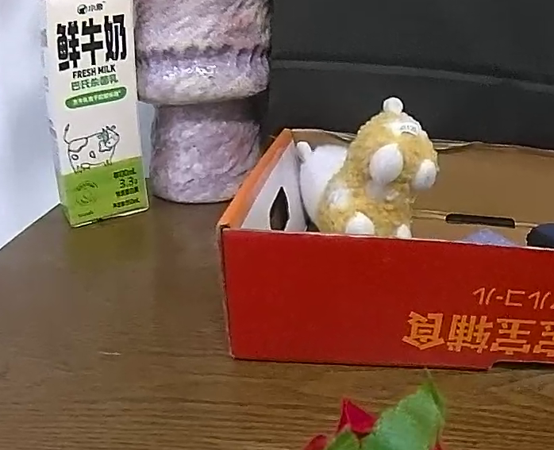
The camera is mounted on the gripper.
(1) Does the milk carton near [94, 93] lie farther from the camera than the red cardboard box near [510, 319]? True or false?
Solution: true
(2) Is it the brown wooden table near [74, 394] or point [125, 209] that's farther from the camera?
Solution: point [125, 209]
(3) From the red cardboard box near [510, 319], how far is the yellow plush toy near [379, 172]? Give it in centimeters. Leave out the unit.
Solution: 13.1
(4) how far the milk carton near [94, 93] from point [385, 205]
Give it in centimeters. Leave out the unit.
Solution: 25.9
